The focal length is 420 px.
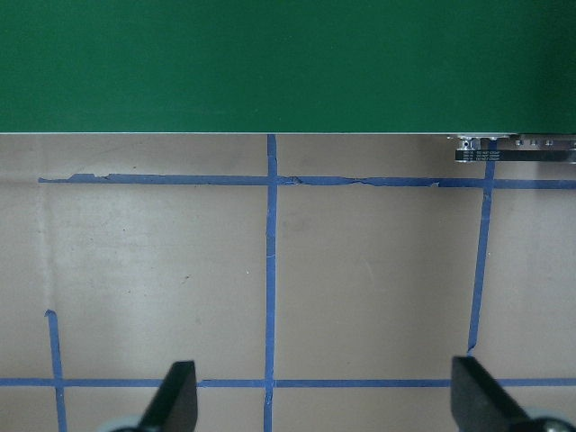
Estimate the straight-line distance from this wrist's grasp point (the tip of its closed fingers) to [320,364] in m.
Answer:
0.349

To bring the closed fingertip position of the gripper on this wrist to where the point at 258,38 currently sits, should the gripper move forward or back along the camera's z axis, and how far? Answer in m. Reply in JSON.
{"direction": "forward", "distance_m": 0.197}

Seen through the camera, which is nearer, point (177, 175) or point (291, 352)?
point (177, 175)

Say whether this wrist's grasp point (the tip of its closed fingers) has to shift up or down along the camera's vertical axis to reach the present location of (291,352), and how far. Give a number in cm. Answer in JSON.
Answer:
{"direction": "down", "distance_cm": 10.2}

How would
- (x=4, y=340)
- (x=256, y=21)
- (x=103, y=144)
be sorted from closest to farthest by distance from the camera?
1. (x=256, y=21)
2. (x=103, y=144)
3. (x=4, y=340)

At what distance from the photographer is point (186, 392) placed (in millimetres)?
132

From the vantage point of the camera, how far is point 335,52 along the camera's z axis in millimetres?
360

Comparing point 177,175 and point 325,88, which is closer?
point 325,88

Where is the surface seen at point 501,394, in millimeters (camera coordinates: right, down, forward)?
(59, 51, 117)

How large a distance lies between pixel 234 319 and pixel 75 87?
0.285 metres

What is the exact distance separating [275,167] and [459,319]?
0.899 ft

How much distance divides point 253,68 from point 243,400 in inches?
14.70

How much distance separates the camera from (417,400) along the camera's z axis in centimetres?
49.8

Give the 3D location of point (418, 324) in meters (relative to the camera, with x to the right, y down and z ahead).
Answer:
(0.145, 0.129, 0.481)

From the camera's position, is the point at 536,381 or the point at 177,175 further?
the point at 536,381

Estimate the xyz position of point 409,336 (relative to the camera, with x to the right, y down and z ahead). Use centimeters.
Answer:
(13.4, 14.3, 48.3)

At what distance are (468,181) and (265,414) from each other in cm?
35.8

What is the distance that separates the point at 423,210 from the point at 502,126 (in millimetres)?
122

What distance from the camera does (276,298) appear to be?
472 mm

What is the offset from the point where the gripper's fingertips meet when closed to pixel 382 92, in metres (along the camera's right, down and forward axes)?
(0.067, -0.166, 0.206)

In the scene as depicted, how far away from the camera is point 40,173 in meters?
0.441

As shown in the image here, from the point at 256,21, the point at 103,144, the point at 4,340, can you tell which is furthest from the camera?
the point at 4,340

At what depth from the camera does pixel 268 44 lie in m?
0.357

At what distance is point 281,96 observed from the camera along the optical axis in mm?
364

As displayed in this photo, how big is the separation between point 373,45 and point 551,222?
288mm

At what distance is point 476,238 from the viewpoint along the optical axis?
1.525ft

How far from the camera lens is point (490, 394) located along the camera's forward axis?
117 mm
